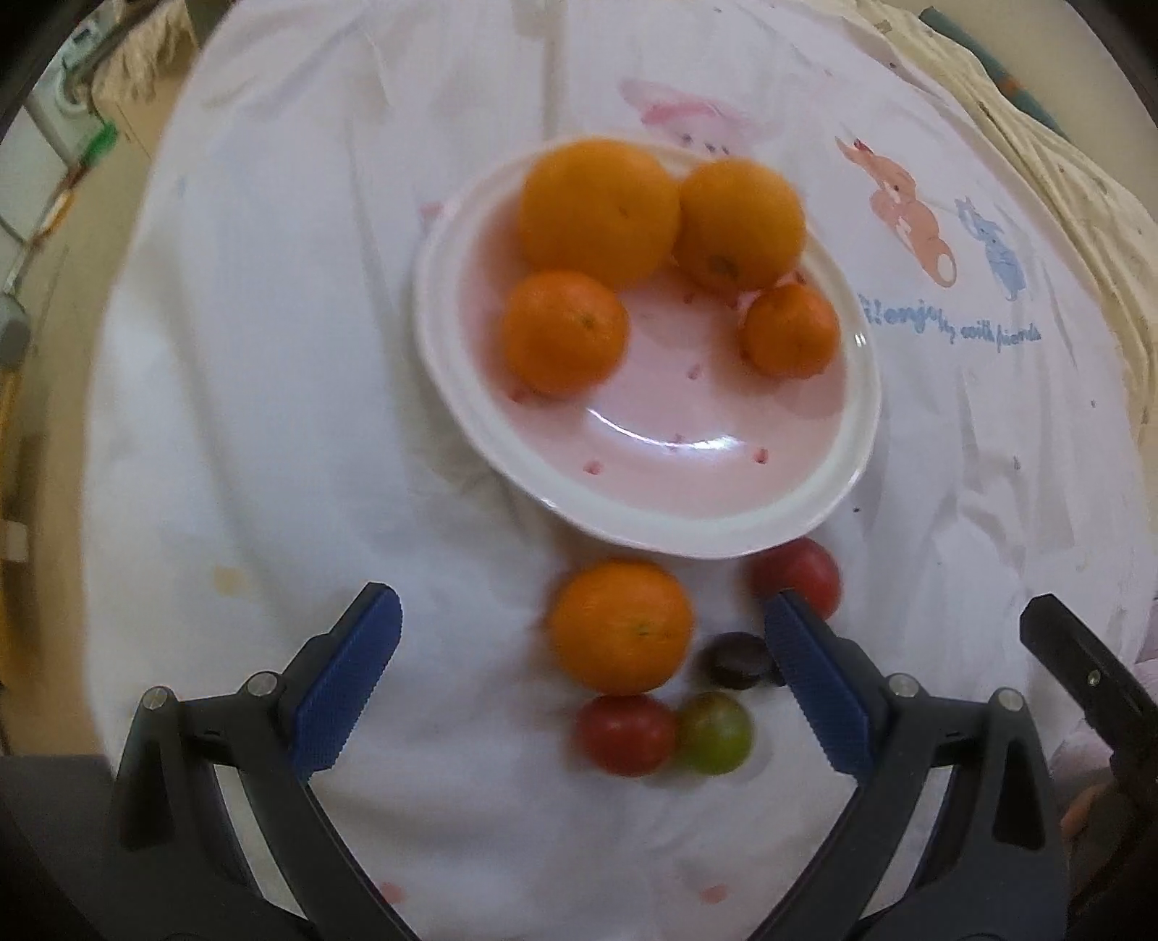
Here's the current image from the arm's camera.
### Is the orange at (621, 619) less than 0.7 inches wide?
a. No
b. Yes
a. No

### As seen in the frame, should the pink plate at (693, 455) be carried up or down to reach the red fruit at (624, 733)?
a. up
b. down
b. down

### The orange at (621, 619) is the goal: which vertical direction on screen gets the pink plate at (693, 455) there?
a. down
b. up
a. down

